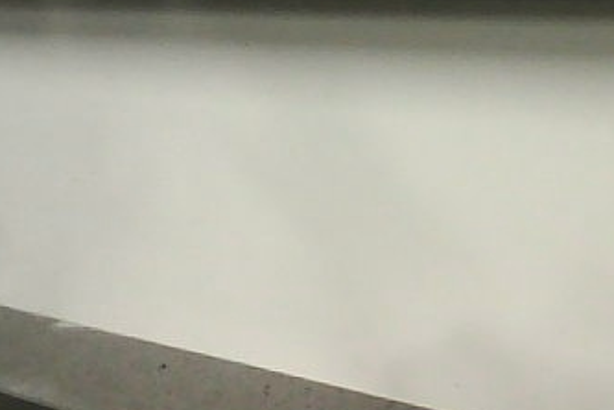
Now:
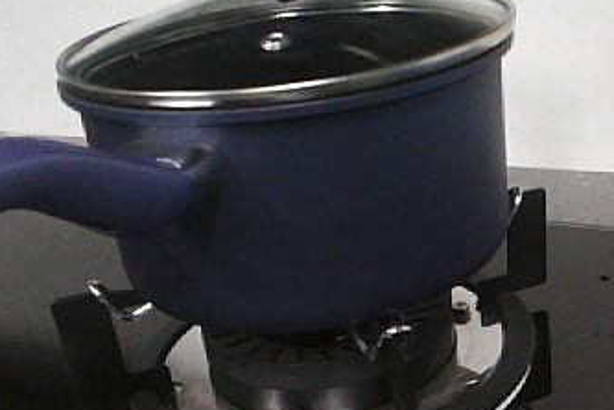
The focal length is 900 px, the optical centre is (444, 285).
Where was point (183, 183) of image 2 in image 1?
out of view
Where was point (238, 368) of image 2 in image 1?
out of view
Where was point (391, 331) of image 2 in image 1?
out of view
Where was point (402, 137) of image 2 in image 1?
out of view
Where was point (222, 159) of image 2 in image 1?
out of view
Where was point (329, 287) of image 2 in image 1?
out of view
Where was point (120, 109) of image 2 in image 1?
out of view
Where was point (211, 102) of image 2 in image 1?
out of view
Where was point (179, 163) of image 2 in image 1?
out of view
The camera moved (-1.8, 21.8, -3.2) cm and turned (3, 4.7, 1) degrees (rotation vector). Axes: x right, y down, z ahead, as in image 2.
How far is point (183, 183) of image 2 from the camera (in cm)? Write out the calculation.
In image 1: out of view, so can't triangulate
Estimated depth ≈ 26.8 cm
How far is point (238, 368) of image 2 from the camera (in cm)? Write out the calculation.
In image 1: out of view, so can't triangulate
Estimated depth ≈ 35.7 cm
